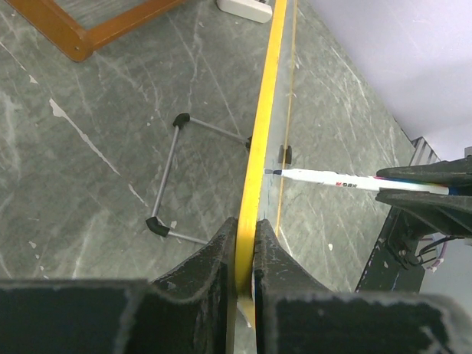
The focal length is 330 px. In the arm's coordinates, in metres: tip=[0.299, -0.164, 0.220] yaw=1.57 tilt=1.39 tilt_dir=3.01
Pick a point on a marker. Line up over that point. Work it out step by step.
Marker: pixel (326, 178)
Going straight down, the gripper lands at: (125, 287)
Error right in the image ~ 0.073 m
Error up in the image ~ 0.054 m
Image right, in the arm's axes = (cos(yaw), sin(yaw)) = (cos(1.57), sin(1.57)) = (0.001, 1.000)
Image up, in the arm's axes = (-sin(yaw), cos(yaw)) = (-1.000, 0.001)
Move = error right * image right + error up * image up = 0.073 * (0.001, 1.000) + 0.054 * (-1.000, 0.001) = (-0.054, 0.073) m
Target = tip + move = (0.299, -0.164) + (-0.054, 0.073) = (0.245, -0.091) m
Length of the move = sqrt((-0.054)**2 + 0.073**2) = 0.091 m
Lined up to begin with (within 0.02 m)? 0.091 >= 0.02, so no
